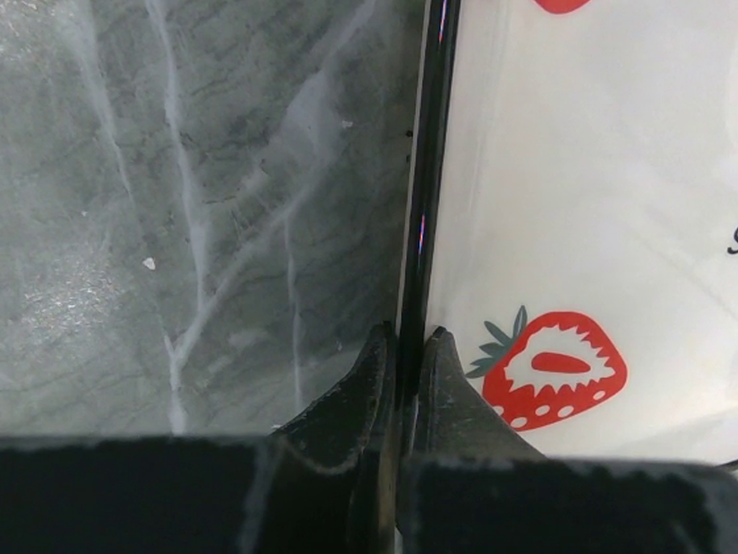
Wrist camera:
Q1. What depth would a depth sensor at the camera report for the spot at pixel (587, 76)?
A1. From the viewpoint of this photo, the spot at pixel (587, 76) is 135 mm away.

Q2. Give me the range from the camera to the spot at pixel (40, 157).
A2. From the viewpoint of this photo, the spot at pixel (40, 157) is 114 mm away.

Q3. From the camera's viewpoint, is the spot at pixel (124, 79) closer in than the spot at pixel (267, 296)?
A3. yes

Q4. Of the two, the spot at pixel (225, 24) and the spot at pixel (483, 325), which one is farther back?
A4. In this photo, of the spot at pixel (225, 24) and the spot at pixel (483, 325), the more distant one is the spot at pixel (483, 325).

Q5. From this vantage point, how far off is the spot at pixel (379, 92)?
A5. The camera depth at the spot at pixel (379, 92) is 126 mm.

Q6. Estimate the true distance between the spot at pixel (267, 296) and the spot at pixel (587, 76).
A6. Measured point to point, the spot at pixel (267, 296) and the spot at pixel (587, 76) are 96 mm apart.

